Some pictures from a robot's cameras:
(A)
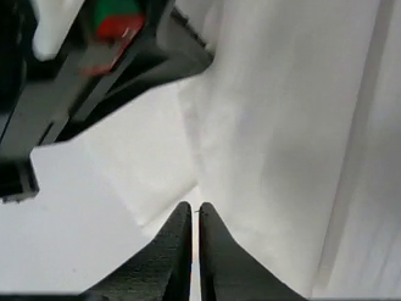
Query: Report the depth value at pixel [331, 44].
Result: Around 0.178 meters.
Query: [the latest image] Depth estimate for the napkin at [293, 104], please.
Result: Around 0.191 meters.
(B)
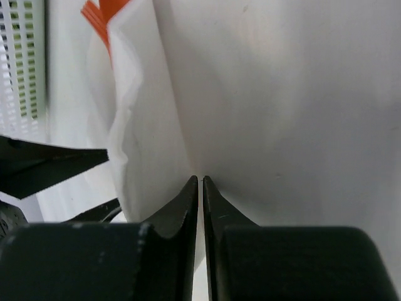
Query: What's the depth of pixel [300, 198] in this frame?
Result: Around 0.112 meters.
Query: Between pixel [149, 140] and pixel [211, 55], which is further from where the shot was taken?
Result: Pixel [149, 140].
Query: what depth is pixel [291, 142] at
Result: Around 0.108 meters.
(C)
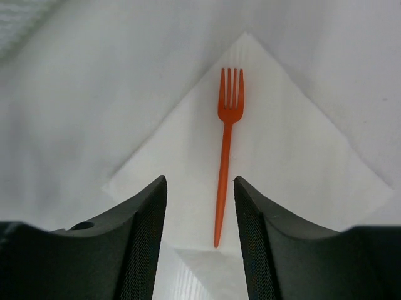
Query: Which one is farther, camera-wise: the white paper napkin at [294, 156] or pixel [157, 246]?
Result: The white paper napkin at [294, 156].
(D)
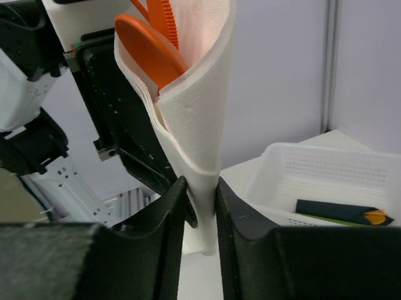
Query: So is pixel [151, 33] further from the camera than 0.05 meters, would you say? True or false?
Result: True.
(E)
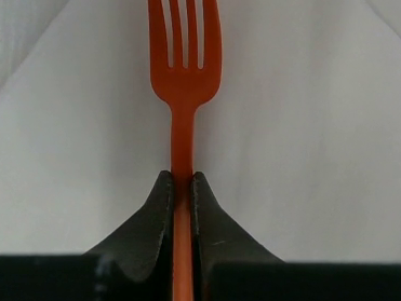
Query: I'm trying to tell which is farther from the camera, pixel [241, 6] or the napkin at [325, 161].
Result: The napkin at [325, 161].
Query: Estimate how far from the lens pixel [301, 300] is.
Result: Around 0.034 meters.
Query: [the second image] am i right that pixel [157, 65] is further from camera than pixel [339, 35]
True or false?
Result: True.
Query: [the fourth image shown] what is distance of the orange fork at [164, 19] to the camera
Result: Around 0.098 meters.
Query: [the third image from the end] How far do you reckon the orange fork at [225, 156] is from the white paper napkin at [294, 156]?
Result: Around 0.066 meters.
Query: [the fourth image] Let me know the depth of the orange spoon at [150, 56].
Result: Around 0.098 meters.
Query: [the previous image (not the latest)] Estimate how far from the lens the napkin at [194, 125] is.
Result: Around 0.101 meters.
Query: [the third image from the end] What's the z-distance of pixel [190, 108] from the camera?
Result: Around 0.237 meters.
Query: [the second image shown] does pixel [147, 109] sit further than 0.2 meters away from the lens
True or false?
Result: False.
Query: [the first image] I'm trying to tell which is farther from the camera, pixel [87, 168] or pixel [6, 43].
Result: Pixel [87, 168].
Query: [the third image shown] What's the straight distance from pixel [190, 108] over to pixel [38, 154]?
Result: Around 0.186 meters.
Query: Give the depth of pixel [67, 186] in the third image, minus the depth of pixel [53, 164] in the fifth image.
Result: 0.121 meters.
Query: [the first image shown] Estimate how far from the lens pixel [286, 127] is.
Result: Around 0.194 meters.
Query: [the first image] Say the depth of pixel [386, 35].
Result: Around 0.168 meters.
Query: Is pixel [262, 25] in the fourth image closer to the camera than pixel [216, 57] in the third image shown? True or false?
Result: False.
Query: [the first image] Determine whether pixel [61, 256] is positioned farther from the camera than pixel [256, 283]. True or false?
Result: True.
